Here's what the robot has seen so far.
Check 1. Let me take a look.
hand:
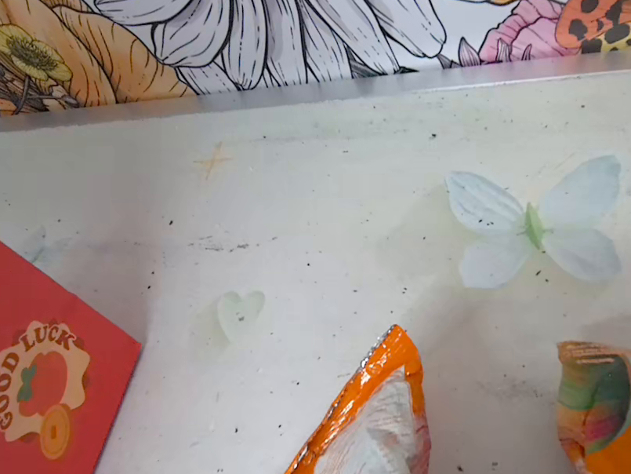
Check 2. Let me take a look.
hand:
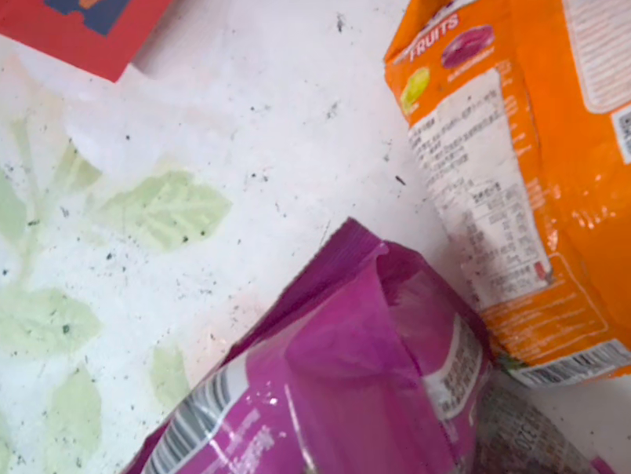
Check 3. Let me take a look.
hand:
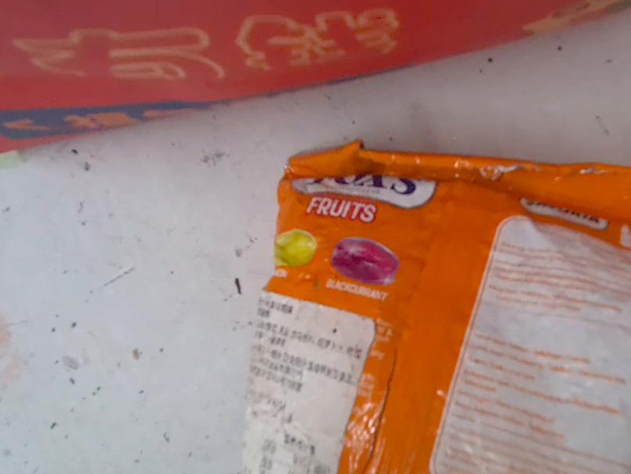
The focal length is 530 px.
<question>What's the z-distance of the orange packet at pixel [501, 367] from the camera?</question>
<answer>Approximately 4.2 inches</answer>
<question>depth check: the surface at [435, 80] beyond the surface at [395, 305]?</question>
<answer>Yes</answer>
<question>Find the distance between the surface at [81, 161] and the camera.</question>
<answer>Approximately 6.8 inches</answer>
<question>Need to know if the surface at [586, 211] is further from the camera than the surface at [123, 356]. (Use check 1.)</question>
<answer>No</answer>
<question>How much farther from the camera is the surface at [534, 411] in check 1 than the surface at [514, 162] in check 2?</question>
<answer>4.0 inches</answer>
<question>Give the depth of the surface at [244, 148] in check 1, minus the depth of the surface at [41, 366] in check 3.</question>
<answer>10.1 inches</answer>
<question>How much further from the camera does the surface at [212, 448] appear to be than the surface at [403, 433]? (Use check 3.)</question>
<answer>Approximately 2.5 inches</answer>
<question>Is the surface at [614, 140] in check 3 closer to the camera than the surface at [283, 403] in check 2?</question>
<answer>No</answer>
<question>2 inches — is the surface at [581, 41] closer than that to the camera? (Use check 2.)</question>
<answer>No</answer>
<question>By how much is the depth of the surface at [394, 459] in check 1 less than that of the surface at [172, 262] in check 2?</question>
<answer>1.8 inches</answer>
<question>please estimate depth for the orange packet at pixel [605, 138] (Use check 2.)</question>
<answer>Approximately 4.4 inches</answer>
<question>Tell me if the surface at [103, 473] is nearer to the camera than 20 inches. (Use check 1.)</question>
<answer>Yes</answer>
